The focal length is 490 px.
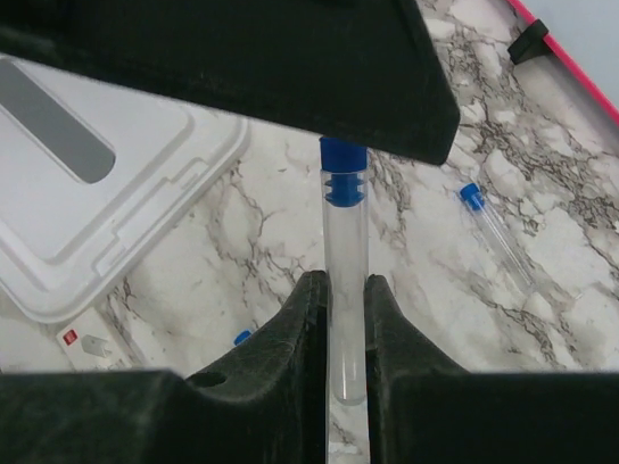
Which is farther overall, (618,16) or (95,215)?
(95,215)

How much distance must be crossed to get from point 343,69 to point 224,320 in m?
0.282

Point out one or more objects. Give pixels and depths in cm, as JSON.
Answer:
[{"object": "upright blue-capped tube", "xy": [345, 232], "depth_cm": 13.8}]

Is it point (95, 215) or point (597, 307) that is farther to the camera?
point (95, 215)

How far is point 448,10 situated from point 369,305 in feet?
1.187

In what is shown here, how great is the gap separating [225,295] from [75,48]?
0.970ft

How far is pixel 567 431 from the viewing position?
0.098 feet

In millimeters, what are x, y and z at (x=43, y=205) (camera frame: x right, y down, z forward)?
(-197, -20, 392)

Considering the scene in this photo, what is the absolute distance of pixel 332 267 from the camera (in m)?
0.143

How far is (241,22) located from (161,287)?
1.017 ft

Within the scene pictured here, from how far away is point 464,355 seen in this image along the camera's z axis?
306mm

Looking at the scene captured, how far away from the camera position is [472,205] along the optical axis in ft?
1.099

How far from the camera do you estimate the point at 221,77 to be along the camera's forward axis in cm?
8.0

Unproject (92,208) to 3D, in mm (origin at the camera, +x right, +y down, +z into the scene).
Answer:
(-158, -17, 382)

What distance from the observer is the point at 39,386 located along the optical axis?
3.6cm

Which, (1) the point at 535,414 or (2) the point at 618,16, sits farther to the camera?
(2) the point at 618,16

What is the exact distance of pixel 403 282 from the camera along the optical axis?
0.330m

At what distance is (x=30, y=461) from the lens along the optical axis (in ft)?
0.109
